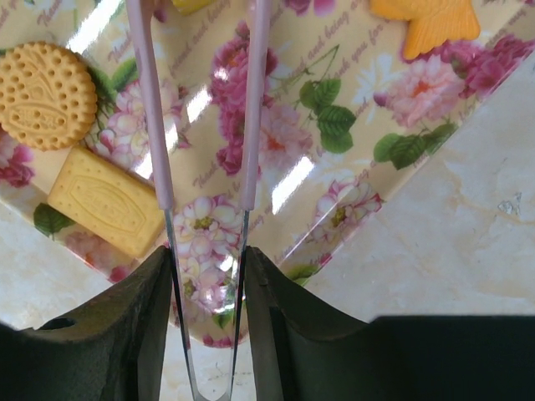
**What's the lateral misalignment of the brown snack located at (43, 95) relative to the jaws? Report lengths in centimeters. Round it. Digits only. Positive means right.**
-7

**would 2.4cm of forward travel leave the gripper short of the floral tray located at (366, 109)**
Yes.

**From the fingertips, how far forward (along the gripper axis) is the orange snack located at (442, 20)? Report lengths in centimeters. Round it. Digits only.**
7

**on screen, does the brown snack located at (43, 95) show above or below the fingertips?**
Above.

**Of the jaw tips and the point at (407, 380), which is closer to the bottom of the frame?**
The point at (407, 380).

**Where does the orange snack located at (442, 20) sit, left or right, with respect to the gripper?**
right

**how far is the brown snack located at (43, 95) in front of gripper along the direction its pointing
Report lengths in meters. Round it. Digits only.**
0.06

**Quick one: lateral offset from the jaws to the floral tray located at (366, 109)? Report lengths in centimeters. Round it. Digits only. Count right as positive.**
7

